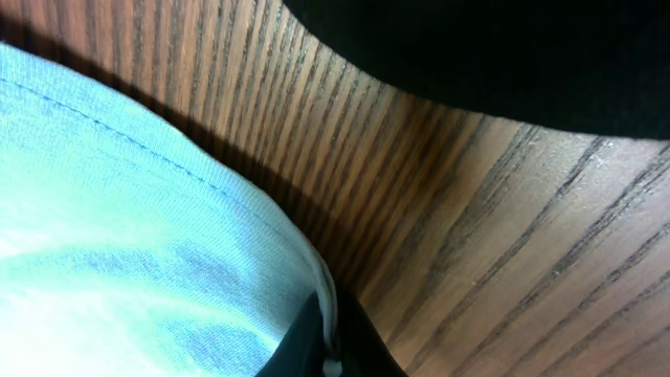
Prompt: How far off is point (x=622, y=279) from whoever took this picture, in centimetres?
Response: Around 7.4 centimetres.

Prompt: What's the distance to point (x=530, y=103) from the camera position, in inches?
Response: It's about 2.0 inches away.

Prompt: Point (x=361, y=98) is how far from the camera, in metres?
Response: Around 0.067 metres.

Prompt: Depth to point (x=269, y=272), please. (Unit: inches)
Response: Roughly 3.5 inches from the viewpoint.

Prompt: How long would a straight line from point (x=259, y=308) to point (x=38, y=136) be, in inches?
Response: Roughly 2.8 inches.

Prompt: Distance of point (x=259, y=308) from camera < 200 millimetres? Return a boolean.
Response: true

